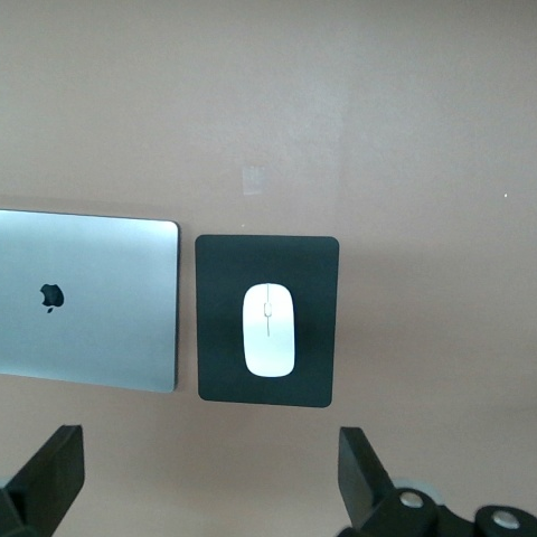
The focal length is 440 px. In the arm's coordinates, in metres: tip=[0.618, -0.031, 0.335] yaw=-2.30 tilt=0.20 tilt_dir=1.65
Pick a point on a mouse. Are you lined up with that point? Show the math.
Mouse: at (270, 340)
Where the gripper would land: (271, 259)
Offset right in the image ≈ -0.001 m
Offset up in the image ≈ -0.092 m
Image right, in the arm's axes = (cos(yaw), sin(yaw)) = (cos(-2.30), sin(-2.30)) = (-0.666, -0.746)
Image up, in the arm's axes = (-sin(yaw), cos(yaw)) = (0.746, -0.666)
Move = offset right × image right + offset up × image up = -0.001 × (-0.666, -0.746) + (-0.092) × (0.746, -0.666) = (-0.068, 0.062) m
Goal = tip + move = (0.618, -0.031) + (-0.068, 0.062) = (0.550, 0.031) m
Length of the move = √((-0.068)² + 0.062²) = 0.092 m
Lined up (within 0.02 m)? 0.092 ≥ 0.02, so no
